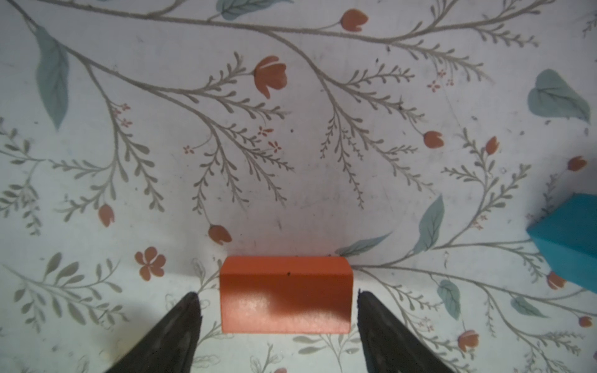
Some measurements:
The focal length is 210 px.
Q1. What's the distance from my viewpoint to the spot at [461, 122]? Use centimetres. Digits only.
A1. 9.7

Q2. Distance from the spot at [476, 283] to the spot at [289, 180]? Use centimetres. Digits only.
A2. 11.0

Q3. In this picture, how far from the camera is the spot at [289, 180]? Use centimetres. Digits only.
A3. 10.2

Q4. Judging from the image, how far is the spot at [111, 318] from the spot at [226, 242]? Use centimetres. Digits only.
A4. 7.6

Q5. how far away is the spot at [59, 85] from the camera in this shot
Use centimetres. Digits only.
A5. 9.6

Q6. From the camera, how far is the spot at [502, 272]? Use centimetres. Digits only.
A6. 10.8

